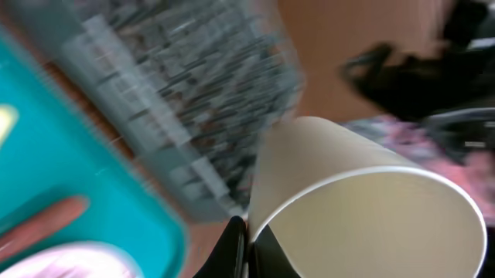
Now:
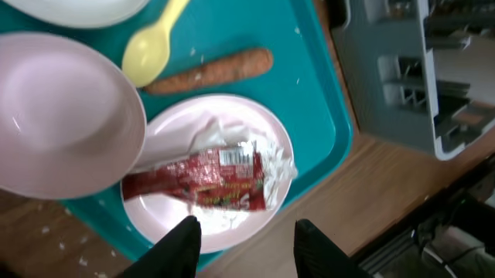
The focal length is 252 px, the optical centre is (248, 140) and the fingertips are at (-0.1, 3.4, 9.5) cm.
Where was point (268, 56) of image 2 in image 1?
[80, 201]
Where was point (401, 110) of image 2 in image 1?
[202, 199]
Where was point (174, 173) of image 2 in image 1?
out of view
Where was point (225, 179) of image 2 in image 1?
out of view
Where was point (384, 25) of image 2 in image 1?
[162, 152]
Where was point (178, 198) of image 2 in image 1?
out of view
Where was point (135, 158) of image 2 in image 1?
out of view
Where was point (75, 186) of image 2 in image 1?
out of view
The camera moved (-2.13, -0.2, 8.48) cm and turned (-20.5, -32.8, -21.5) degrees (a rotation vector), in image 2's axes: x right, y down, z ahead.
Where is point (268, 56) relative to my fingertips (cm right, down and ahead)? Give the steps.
Same point in image 1: (80, 201)
Lens distortion: small, but the point shifts too little to triangulate reliably
Depth by eye ≈ 23.9 cm
Right of the camera = (x - centre x) × depth / focal length = (268 - 248) × 23.9 / 252 = 1.9 cm
Down from the camera = (y - centre y) × depth / focal length = (56 - 140) × 23.9 / 252 = -8.0 cm
From the fingertips = (right, down, depth) - fingertips = (1.9, -8.0, 23.9) - (-0.1, 3.4, 9.5) = (2.0, -11.4, 14.4) cm
If I closed now, would that point be between the fingertips? no
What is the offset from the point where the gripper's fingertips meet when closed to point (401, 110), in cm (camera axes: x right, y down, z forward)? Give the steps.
Same point in image 1: (202, 199)
Lens distortion: small
With the camera's turn undone = (202, 199) rotated by (20.5, 32.8, 21.5) degrees = (348, 115)
Disparity in x = 348 - 401 = -53 px
Pixels from centre = 348 - 248 = 100 px
Depth = (focal length × move right - pixels from centre × move ahead) / disparity = (252 × (-2.13) - 100 × 8.48) / (-53) = (-536.76 - 848) / (-53) = -1384.76 / (-53) = 26.1 cm
Right of the camera = (x - centre x) × depth / focal length = (401 - 248) × 26.1 / 252 = 15.8 cm
Down from the camera = (y - centre y) × depth / focal length = (110 - 140) × 26.1 / 252 = -3.1 cm
From the fingertips = (right, down, depth) - fingertips = (15.8, -3.1, 26.1) - (-0.1, 3.4, 9.5) = (15.9, -6.5, 16.6) cm
If I closed now, would that point be between the fingertips? no
